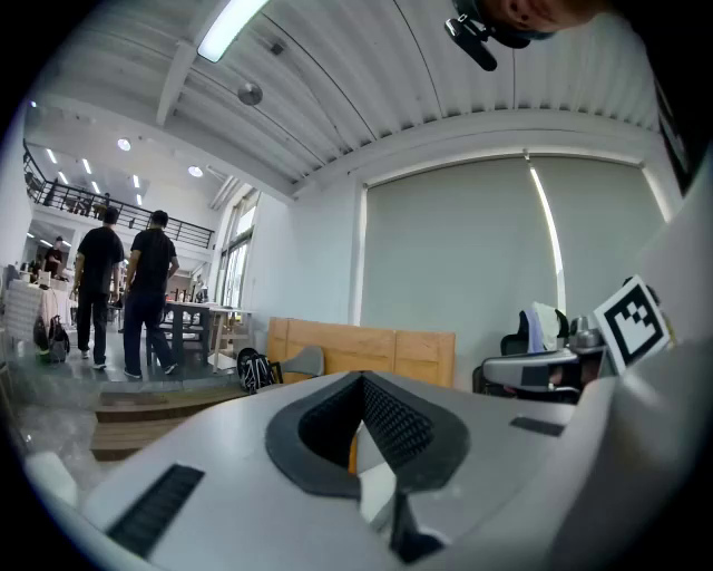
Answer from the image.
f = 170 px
### What's the 3D distance the surface at [369, 286] to the surface at [453, 311] (metres)? Reply in plain English.
Straight line: 0.78 metres.

### What's the 3D distance the surface at [421, 262] to the surface at [296, 270] (metres)? Reply in plain English.
Straight line: 1.38 metres.

### What's the 3D distance the surface at [247, 235] to the surface at [215, 319] (metres)? Reply in plain English.
Straight line: 2.26 metres.

### Compared with the surface at [248, 276], is the surface at [453, 311] closer to the camera?
yes

### Looking at this photo, what's the depth of the surface at [247, 235] (metres)? Reply in plain English.
Estimated at 3.60 metres.

